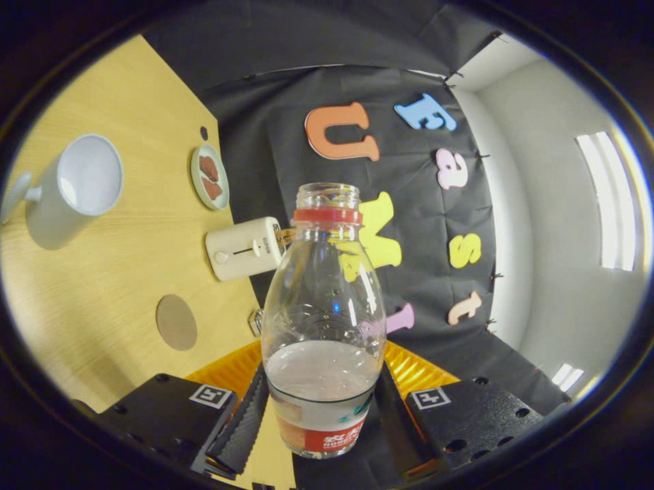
**Does the spot at pixel (151,339) appear deeper in the image than the spot at pixel (232,246)? Answer yes or no.**
no

**Could you estimate how far the spot at pixel (360,337) is from the camera?**
8.3 cm

**Taking depth into account, what's the distance between the spot at pixel (473,312) and the spot at pixel (498,277)?**
35.4 cm

**From the camera's point of view, is the spot at pixel (498,277) or the spot at pixel (357,164) farther away?**
the spot at pixel (498,277)

